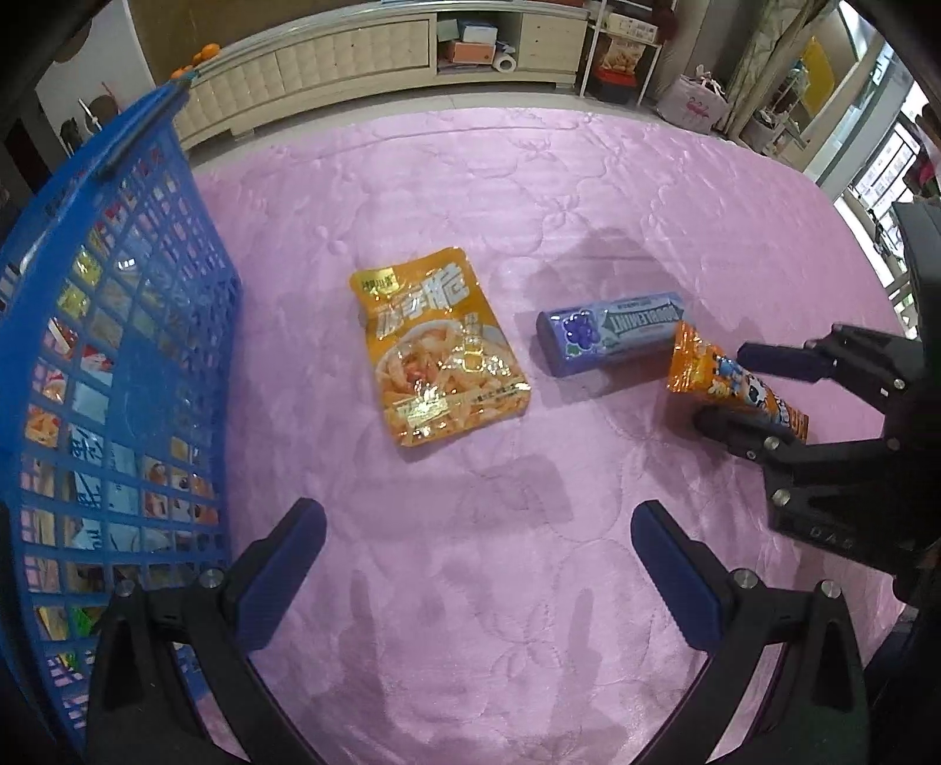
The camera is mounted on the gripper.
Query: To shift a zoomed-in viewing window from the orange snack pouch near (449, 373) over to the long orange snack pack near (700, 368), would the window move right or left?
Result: Right.
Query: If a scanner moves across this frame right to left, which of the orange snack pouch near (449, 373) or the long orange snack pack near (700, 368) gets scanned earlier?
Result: The long orange snack pack.
